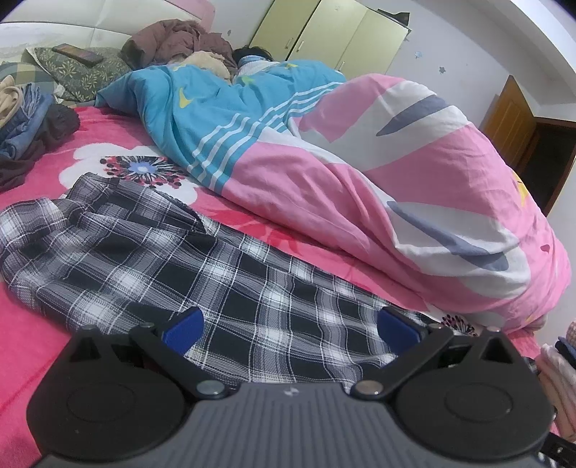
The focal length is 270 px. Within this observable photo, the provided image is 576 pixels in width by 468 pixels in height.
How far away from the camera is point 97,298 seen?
0.482ft

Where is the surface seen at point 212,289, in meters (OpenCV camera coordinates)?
(-0.069, 0.039, 0.231)

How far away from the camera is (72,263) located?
0.164 meters

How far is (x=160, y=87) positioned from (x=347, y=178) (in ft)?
1.343

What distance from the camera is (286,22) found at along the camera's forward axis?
1.536 metres

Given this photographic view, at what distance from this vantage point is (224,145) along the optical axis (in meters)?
0.395

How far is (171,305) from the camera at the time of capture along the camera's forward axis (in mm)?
199

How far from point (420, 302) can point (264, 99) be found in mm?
601

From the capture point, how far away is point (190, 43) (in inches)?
28.79

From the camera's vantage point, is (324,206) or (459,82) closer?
(324,206)

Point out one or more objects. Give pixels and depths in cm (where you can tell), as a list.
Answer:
- pink floral bedspread (27, 348)
- black-and-white plaid garment (152, 249): 21.7 cm

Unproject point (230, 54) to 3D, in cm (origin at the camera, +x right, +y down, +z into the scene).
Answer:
(-28.6, -92.0, 102.9)

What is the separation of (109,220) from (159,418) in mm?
206

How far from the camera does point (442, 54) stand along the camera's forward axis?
5.671 ft

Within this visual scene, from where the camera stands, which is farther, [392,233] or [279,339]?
[392,233]

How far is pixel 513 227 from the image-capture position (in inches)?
13.72

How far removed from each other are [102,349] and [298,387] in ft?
0.210

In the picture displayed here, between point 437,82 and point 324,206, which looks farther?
point 437,82
